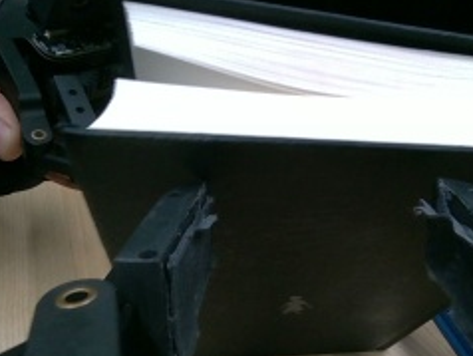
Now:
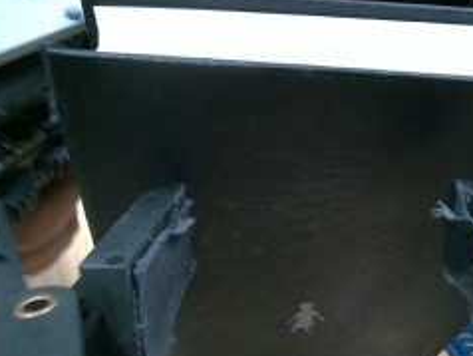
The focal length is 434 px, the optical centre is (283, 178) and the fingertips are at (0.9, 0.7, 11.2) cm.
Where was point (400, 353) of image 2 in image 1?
[383, 326]
